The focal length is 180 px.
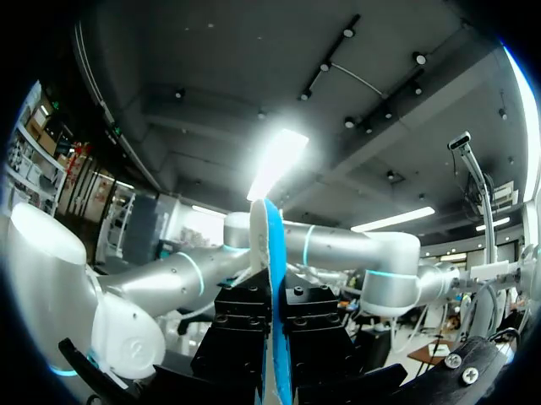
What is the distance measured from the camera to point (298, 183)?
3.154m

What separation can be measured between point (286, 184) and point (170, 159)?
7.966ft

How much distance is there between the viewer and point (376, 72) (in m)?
1.043

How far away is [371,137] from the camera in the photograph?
60.92 inches

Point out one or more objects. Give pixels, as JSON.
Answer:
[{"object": "insole", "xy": [272, 254]}]

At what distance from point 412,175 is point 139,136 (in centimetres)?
427.1

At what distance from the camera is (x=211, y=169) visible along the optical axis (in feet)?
10.293

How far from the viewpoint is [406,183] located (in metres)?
2.355

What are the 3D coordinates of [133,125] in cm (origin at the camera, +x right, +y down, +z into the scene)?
(-207.9, -119.8, 177.7)

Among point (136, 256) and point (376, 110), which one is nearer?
point (376, 110)

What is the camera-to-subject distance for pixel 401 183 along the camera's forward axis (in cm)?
238.8

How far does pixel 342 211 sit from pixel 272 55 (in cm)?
323.2

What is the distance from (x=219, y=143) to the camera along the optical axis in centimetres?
243.0

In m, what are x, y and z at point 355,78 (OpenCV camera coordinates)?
(0.728, -1.172, 1.196)

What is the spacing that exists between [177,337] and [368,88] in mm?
2882

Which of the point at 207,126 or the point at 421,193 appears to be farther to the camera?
the point at 421,193

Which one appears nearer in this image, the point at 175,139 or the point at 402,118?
the point at 402,118

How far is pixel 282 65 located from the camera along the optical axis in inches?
49.55
